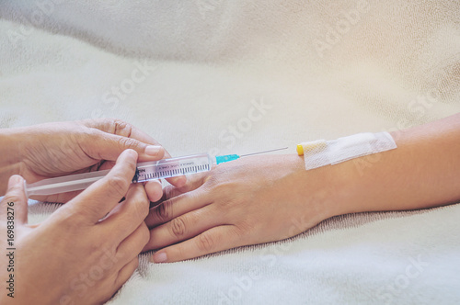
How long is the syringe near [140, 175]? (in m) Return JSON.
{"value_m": 0.183}
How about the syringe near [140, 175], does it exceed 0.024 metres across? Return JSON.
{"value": false}
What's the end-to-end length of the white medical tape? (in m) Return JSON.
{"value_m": 0.064}
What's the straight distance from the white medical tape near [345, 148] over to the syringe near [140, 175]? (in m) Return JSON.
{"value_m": 0.143}
